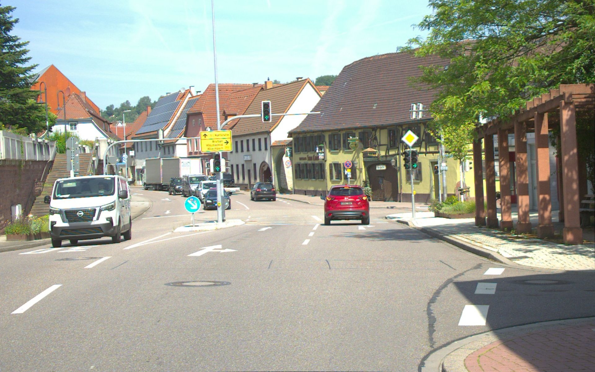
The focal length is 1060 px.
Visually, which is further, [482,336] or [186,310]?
[186,310]

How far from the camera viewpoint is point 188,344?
9.09 m

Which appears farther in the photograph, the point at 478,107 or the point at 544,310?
the point at 478,107

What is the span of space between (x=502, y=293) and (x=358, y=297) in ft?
6.26

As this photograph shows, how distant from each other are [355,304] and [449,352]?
3.03 metres

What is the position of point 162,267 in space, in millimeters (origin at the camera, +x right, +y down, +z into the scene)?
(-2146, 1361, 17173)

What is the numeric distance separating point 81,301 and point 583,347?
6071 mm

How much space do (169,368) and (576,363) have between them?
9.90 feet

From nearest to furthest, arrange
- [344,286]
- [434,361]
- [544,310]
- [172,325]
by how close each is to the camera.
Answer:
[434,361], [172,325], [544,310], [344,286]

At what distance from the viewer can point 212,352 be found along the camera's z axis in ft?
28.8

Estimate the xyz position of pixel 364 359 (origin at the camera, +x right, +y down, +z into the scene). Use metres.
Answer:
(0.55, 1.39, 8.40)

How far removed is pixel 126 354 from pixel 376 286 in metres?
5.64

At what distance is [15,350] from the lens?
29.1ft

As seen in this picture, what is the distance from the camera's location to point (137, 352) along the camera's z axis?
28.7ft

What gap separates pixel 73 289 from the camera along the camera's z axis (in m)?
13.4

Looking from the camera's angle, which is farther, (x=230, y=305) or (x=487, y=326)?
(x=230, y=305)

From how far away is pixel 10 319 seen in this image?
10841 mm

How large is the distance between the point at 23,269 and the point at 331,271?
505cm

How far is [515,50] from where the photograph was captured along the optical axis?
83.7ft

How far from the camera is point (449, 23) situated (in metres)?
26.4

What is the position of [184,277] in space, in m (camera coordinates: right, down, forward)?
(-1.57, 1.34, 15.08)

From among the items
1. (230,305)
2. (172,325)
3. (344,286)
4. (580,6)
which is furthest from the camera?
(580,6)

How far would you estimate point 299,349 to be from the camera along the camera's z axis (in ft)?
29.0
